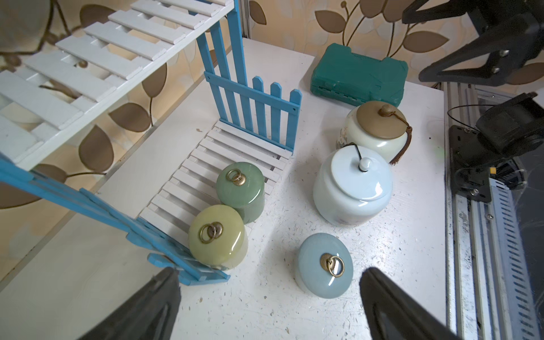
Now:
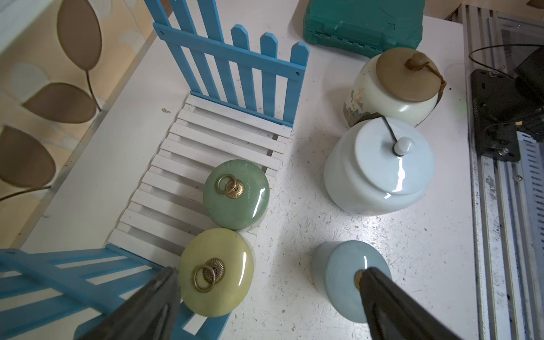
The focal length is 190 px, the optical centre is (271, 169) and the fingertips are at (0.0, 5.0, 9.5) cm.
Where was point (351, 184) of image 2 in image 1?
[328, 192]
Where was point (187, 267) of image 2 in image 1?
[197, 225]
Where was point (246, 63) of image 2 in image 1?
[260, 100]
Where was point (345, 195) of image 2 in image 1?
[325, 202]
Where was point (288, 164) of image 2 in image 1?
[286, 180]
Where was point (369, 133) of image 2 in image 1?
[342, 154]
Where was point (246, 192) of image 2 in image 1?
[247, 183]
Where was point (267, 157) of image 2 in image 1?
[269, 170]
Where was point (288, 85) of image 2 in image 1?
[289, 118]
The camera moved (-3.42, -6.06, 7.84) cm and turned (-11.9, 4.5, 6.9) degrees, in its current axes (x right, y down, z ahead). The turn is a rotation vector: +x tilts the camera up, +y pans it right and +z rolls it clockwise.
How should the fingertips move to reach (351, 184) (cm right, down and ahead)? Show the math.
In image 1: (328, 192)
Lens distortion: small
Corrected for the turn = (328, 192) rotated by (11.9, -4.5, -6.9) degrees = (312, 146)
Shift in x = 312 − 351 = -39 px
Pixels from centre = 312 − 271 = 41 px
Depth = (focal length × move right − pixels from centre × move ahead) / shift = (190 × (-3.42) − 41 × 7.84) / (-39) = (-649.8 − 321.44) / (-39) = -971.24 / (-39) = 24.9 cm
Right of the camera = (x − centre x) × depth / focal length = (351 − 271) × 24.9 / 190 = 10.5 cm
Down from the camera = (y − centre y) × depth / focal length = (184 − 169) × 24.9 / 190 = 2.0 cm
Offset = (right, down, depth) − fingertips = (10.5, 2.0, 24.9) − (0.0, 5.0, 9.5) = (10.5, -3.0, 15.4) cm
Is that point where the fingertips would close? no
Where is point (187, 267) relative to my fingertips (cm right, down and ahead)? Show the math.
In image 1: (197, 225)
Lens distortion: small
Corrected for the turn = (197, 225) rotated by (11.9, -4.5, -6.9) degrees = (188, 194)
Shift in y = 194 − 267 = -73 px
Pixels from centre = 194 − 169 = 25 px
Depth = (focal length × move down − pixels from centre × move ahead) / shift = (190 × (-6.06) − 25 × 7.84) / (-73) = (-1151.4 − 196) / (-73) = -1347.4 / (-73) = 18.5 cm
Right of the camera ≈ -8.2 cm
Down from the camera ≈ 9.0 cm
Offset = (right, down, depth) − fingertips = (-8.2, 9.0, 18.5) − (0.0, 5.0, 9.5) = (-8.2, 4.0, 9.0) cm
Is that point where the fingertips would close? no
